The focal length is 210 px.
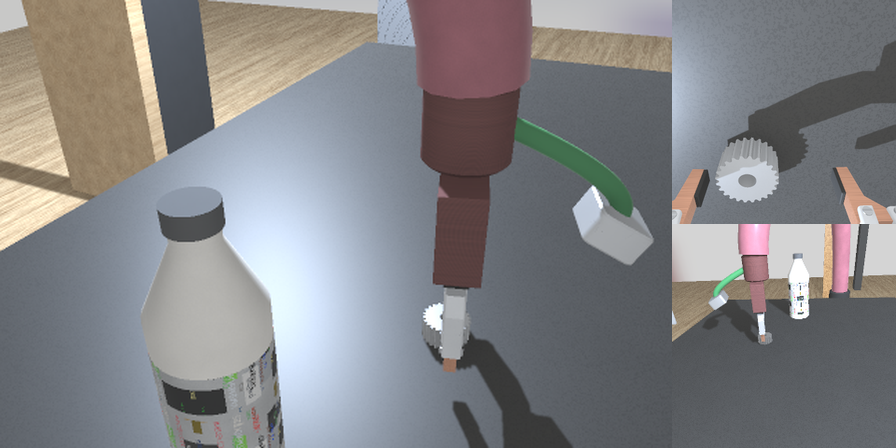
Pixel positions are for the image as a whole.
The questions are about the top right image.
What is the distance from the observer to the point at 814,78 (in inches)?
4.56

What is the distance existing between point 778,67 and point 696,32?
0.044 m

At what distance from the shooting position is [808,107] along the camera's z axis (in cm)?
12.4

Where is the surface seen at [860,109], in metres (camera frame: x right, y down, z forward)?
(0.046, -0.001, 0.127)

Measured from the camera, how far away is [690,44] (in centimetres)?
10.3

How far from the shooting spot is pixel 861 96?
0.403ft

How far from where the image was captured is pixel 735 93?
0.117 meters

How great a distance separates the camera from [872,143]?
0.457ft

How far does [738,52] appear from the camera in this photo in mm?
107

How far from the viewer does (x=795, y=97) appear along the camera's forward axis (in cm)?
12.0

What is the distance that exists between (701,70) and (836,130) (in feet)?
0.289

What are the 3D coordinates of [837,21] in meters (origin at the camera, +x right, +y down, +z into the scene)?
(0.027, -0.044, 0.103)

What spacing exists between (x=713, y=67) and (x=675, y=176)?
0.280 feet

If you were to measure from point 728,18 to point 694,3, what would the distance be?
0.017m

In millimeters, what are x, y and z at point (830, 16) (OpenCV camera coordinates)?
(23, -47, 101)

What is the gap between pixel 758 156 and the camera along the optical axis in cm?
11.8
